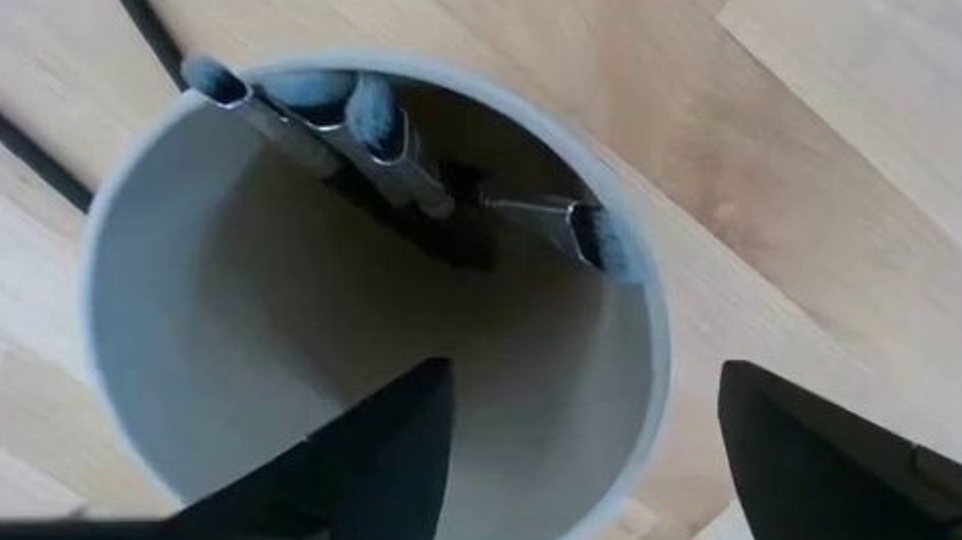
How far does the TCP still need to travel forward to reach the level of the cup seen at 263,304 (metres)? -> 0.024 metres
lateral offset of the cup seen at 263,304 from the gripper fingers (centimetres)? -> 6.4 centimetres left
